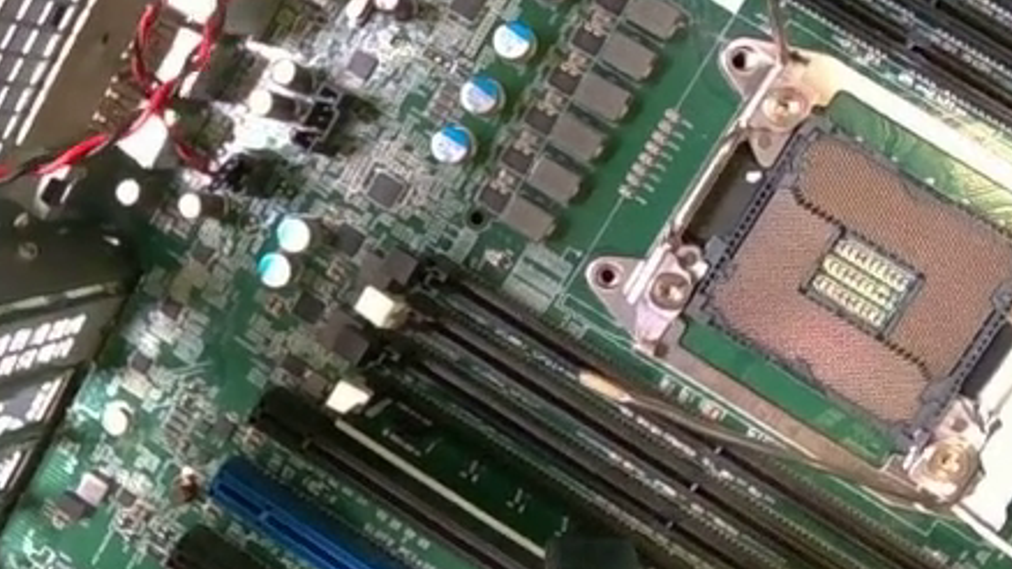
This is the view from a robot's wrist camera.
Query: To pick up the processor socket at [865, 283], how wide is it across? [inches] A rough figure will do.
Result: 2 in.
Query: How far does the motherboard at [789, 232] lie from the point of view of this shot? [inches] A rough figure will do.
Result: 8 in.
